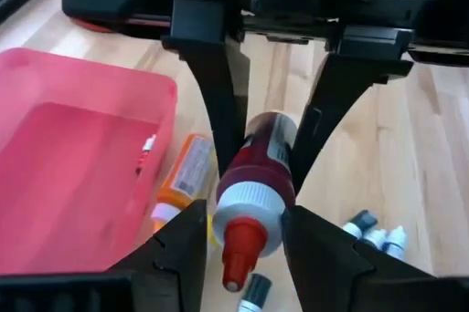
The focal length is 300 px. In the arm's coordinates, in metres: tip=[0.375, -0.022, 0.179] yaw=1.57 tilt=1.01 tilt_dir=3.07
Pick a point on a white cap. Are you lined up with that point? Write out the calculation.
White cap: at (248, 201)
Where the gripper would land if lowered vertically: (248, 213)
Error right in the image ≈ -0.002 m
Error up in the image ≈ 0.001 m
Image right, in the arm's axes = (cos(yaw), sin(yaw)) = (cos(1.57), sin(1.57)) = (0.001, 1.000)
Image up, in the arm's axes = (-sin(yaw), cos(yaw)) = (-1.000, 0.001)
Move = error right × image right + error up × image up = -0.002 × (0.001, 1.000) + 0.001 × (-1.000, 0.001) = (-0.001, -0.002) m
Goal = tip + move = (0.375, -0.022) + (-0.001, -0.002) = (0.374, -0.024) m
Length of the move = √((-0.001)² + (-0.002)²) = 0.002 m
Lined up (within 0.02 m)? 0.002 < 0.02, so yes
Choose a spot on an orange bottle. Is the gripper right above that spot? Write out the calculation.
Orange bottle: at (186, 173)
Where the gripper would land if lowered vertically: (248, 213)
Error right in the image ≈ -0.028 m
Error up in the image ≈ 0.107 m
Image right, in the arm's axes = (cos(yaw), sin(yaw)) = (cos(1.57), sin(1.57)) = (0.001, 1.000)
Image up, in the arm's axes = (-sin(yaw), cos(yaw)) = (-1.000, 0.001)
Move = error right × image right + error up × image up = -0.028 × (0.001, 1.000) + 0.107 × (-1.000, 0.001) = (-0.107, -0.028) m
Goal = tip + move = (0.375, -0.022) + (-0.107, -0.028) = (0.268, -0.050) m
Length of the move = √((-0.107)² + (-0.028)²) = 0.111 m
Lined up (within 0.02 m)? 0.111 ≥ 0.02, so no
